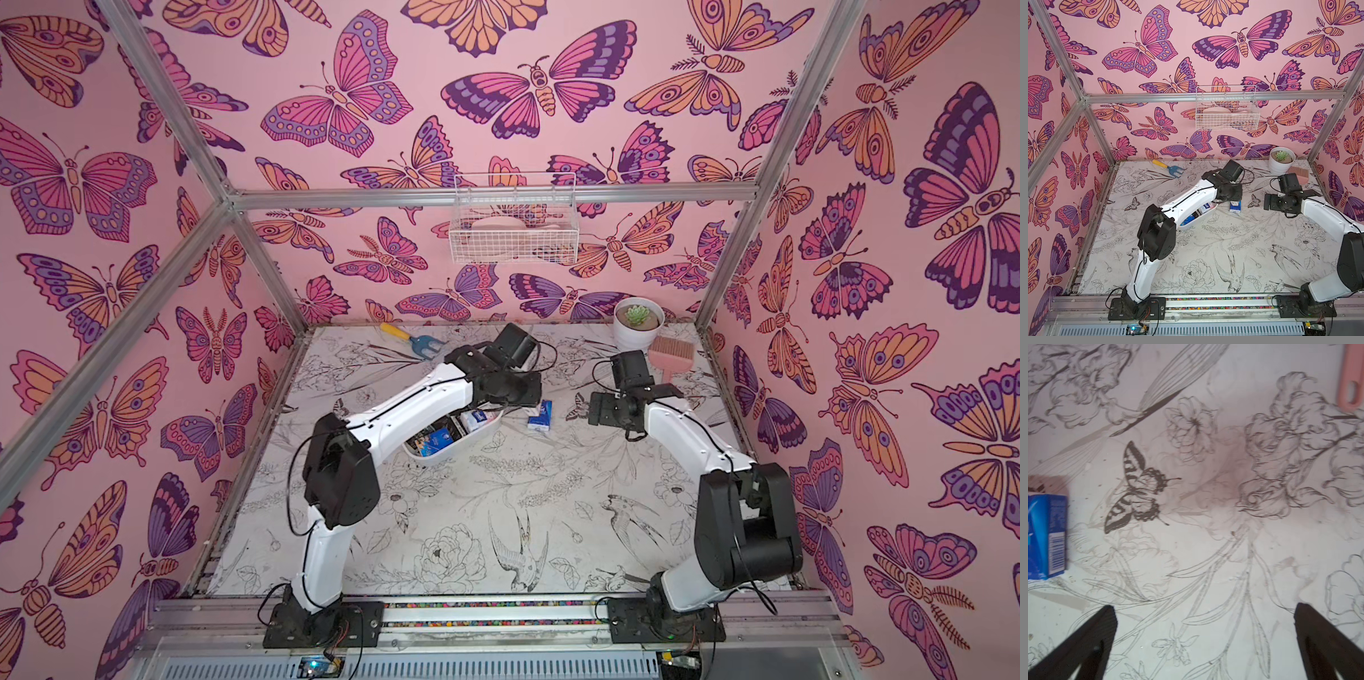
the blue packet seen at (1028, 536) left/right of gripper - Left.
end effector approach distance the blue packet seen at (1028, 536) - 3 inches.
